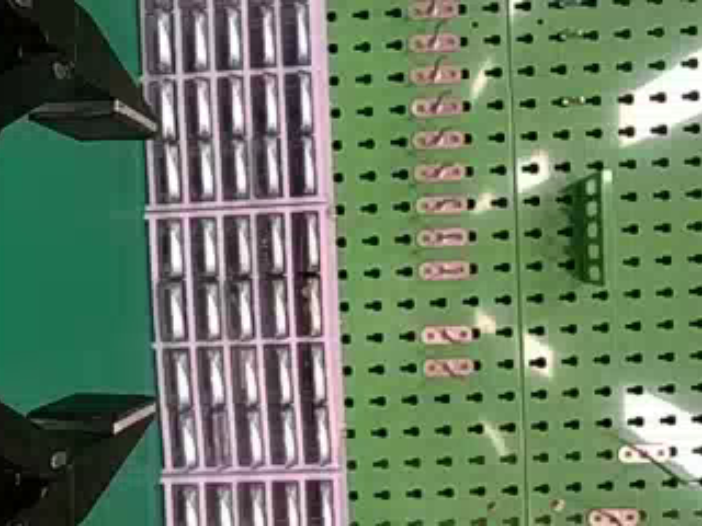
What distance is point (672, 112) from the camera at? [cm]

69.9 cm

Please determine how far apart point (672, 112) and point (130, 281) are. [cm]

79.7 cm

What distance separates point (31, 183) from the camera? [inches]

16.1 in

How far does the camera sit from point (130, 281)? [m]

0.557 m

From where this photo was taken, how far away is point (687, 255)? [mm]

699 mm

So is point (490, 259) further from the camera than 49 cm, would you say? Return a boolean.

True

